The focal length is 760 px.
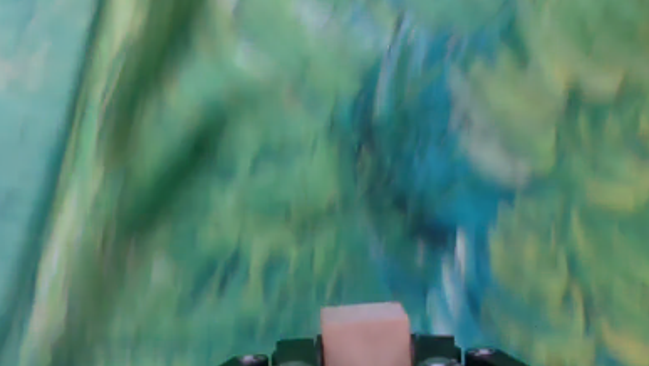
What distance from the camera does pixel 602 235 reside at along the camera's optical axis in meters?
0.348

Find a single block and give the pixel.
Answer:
(366, 338)

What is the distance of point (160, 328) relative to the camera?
1.139ft

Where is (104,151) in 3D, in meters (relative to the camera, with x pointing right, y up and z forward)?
(-0.095, 0.014, 0.336)

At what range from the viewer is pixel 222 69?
0.338m

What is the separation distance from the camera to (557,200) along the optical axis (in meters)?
0.346

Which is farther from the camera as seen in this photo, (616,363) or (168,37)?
(616,363)

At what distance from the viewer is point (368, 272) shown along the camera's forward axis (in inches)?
13.67

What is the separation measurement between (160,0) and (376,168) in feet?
0.389

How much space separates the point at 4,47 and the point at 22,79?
0.016 meters

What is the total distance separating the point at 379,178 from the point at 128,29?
0.414ft

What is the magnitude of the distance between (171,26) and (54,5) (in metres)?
0.053

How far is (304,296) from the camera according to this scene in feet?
1.140

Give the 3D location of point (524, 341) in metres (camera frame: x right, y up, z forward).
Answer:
(0.092, -0.073, 0.351)

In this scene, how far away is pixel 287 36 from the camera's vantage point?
33.7 cm

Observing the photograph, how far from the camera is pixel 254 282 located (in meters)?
0.347
